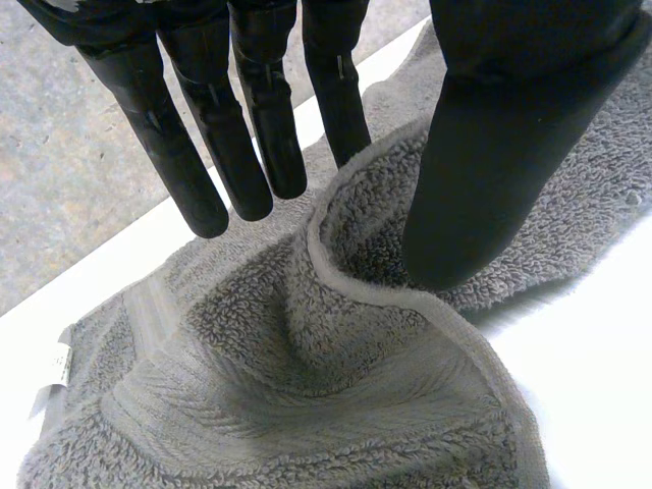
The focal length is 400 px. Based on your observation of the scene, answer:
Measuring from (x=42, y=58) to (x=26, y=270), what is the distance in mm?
280

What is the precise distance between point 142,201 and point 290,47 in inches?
13.49

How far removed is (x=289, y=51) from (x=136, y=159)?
0.30m

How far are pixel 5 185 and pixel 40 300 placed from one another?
0.506 feet

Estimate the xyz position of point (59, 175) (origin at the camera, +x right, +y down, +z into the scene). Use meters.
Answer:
(-0.363, -0.098, 0.539)

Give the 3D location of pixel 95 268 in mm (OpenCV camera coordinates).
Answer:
(-305, 27, 522)

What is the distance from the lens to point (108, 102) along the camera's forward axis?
1.793 feet

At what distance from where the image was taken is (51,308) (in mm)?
483

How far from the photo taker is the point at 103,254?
55.0cm

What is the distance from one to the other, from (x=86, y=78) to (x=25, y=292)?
30.5cm

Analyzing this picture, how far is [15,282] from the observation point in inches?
21.38

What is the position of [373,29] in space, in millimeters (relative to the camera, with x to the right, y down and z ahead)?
(84, -397, 719)

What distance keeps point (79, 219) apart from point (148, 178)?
0.11m

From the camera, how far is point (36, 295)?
541 millimetres

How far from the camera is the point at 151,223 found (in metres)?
0.56

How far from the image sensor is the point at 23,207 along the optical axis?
0.53 meters

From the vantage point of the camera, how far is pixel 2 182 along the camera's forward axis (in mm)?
510

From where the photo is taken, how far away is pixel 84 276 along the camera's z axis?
516 mm
